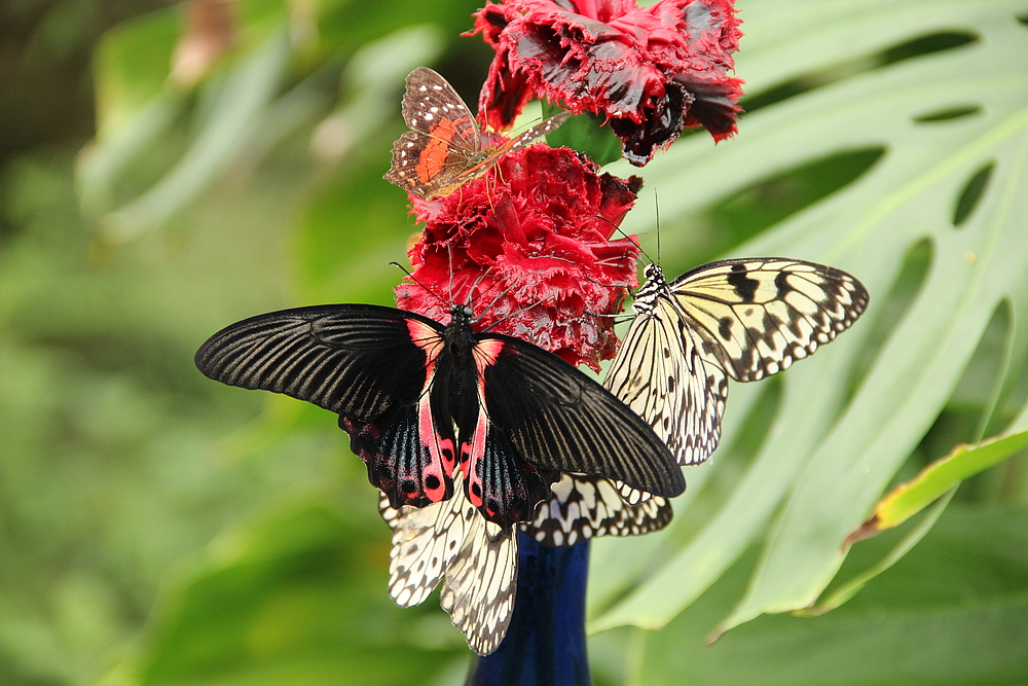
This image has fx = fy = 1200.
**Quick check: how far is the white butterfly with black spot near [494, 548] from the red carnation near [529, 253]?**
8.4 cm

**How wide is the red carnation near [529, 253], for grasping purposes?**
5.6 cm

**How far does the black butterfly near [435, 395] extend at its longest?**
12.1 cm

